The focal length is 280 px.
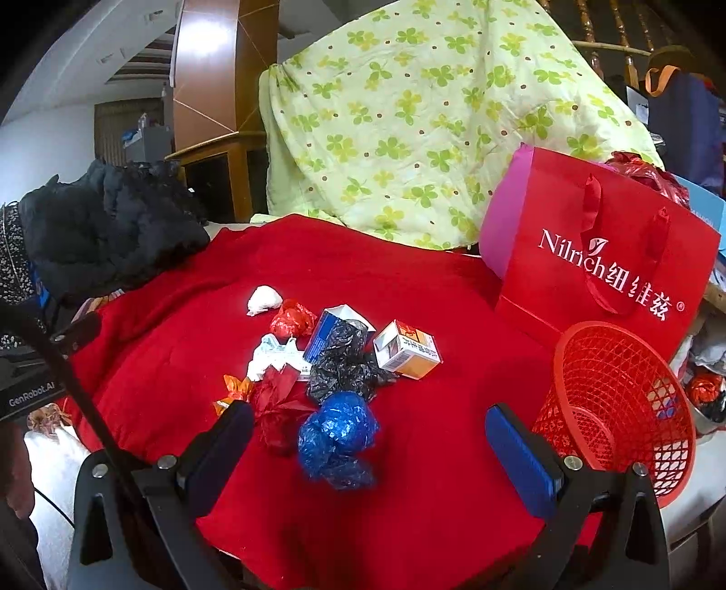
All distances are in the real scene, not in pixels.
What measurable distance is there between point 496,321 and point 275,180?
3.470ft

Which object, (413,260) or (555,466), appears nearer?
(555,466)

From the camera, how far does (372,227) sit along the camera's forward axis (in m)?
0.93

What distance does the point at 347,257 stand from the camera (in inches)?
29.32

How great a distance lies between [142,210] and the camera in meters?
0.51

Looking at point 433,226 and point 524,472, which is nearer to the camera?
point 524,472

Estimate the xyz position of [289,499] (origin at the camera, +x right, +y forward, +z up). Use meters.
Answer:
(-0.082, 0.245, -0.190)

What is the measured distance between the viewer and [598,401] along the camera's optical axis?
0.936ft

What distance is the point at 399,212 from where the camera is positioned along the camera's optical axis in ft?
3.05

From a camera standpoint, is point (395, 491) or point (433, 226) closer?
point (395, 491)

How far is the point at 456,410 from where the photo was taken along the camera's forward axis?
34.0cm

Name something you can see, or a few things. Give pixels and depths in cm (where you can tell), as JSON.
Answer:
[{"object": "red gift bag", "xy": [604, 254]}, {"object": "red crumpled wrapper", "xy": [277, 409], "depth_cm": 31.2}, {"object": "blue bag ball", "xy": [338, 434], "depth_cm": 25.5}, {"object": "small carton", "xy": [406, 350], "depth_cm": 33.9}, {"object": "green-patterned quilt", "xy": [409, 114], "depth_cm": 84.9}, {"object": "red mesh basket", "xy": [622, 409]}]

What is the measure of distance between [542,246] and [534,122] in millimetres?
485

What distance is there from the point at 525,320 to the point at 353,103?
1004 millimetres

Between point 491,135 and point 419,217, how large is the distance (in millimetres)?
394

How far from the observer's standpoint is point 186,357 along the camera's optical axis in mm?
425

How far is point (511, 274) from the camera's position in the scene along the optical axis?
0.46 m

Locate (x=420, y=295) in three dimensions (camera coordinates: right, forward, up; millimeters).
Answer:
(113, 582, 53)
